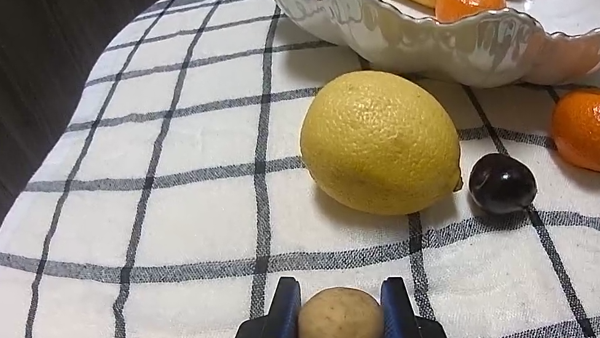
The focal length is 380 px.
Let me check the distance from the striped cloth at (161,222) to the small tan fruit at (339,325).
approximately 10.8 centimetres
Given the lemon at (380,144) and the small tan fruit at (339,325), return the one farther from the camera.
the lemon
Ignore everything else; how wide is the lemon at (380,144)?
approximately 5.8 centimetres
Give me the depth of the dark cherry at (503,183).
approximately 13.9 centimetres
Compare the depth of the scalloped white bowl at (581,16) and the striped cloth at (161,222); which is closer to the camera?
the striped cloth
